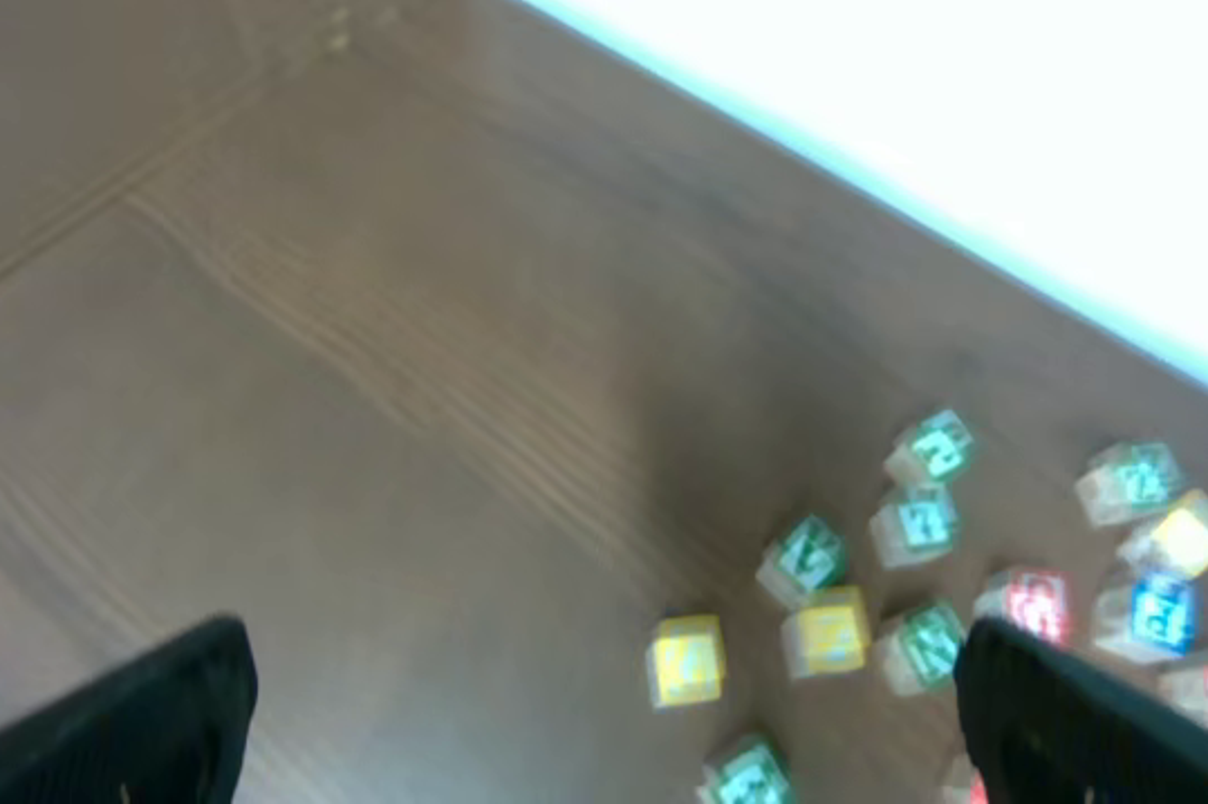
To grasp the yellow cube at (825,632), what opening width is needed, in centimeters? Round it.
4 cm.

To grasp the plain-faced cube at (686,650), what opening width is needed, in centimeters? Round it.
4 cm.

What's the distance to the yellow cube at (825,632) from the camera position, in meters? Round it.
0.37 m.

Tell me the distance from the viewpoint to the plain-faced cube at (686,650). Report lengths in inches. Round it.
14 in.

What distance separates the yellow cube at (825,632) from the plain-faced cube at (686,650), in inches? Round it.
3 in.

